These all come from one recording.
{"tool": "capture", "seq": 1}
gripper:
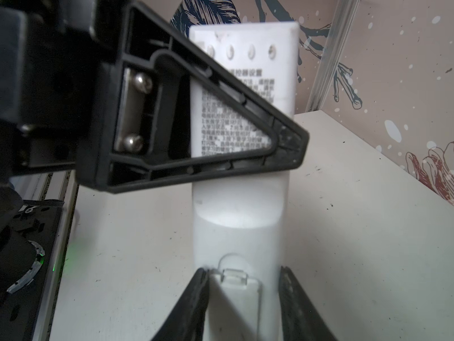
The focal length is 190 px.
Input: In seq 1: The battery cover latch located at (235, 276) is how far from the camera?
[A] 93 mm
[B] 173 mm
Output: [A]
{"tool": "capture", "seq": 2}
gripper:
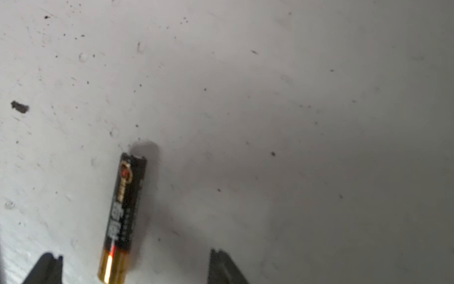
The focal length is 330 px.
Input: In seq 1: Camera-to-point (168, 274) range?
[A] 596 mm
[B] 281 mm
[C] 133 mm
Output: [B]
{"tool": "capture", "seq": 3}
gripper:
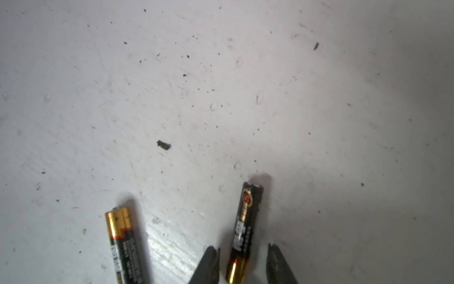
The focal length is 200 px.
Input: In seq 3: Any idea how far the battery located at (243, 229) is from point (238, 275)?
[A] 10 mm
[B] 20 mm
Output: [B]
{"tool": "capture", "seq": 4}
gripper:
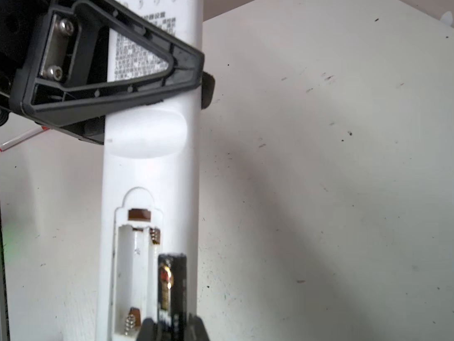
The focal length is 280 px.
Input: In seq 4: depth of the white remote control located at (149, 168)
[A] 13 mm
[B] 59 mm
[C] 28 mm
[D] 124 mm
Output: [D]
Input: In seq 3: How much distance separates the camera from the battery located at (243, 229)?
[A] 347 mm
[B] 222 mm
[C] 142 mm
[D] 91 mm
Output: [D]
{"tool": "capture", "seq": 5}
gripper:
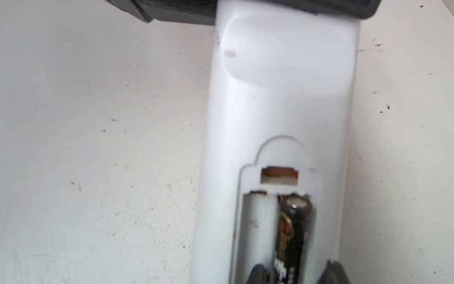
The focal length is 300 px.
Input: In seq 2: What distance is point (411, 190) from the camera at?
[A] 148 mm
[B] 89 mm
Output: [A]
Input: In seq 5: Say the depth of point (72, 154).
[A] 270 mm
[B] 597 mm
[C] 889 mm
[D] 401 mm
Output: [A]
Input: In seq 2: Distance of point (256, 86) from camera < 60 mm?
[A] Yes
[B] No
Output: [B]
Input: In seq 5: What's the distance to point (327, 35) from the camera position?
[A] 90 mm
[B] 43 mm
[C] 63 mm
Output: [A]
